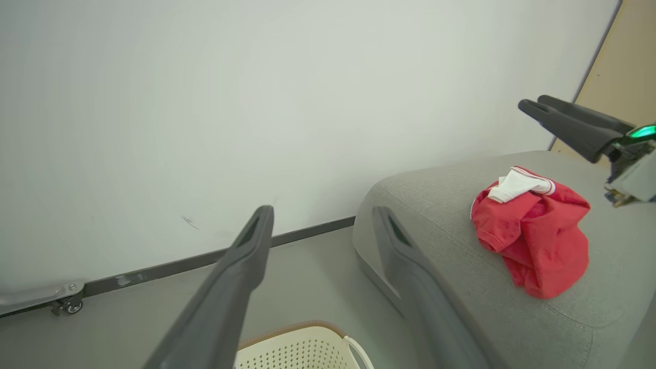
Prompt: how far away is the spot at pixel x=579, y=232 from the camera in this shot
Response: Approximately 42.7 centimetres.

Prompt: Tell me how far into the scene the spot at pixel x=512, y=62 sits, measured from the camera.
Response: Its depth is about 108.1 centimetres.

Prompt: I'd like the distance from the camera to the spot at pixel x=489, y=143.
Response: I'd estimate 130.1 centimetres.

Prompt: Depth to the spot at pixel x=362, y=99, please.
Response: Looks like 83.2 centimetres.

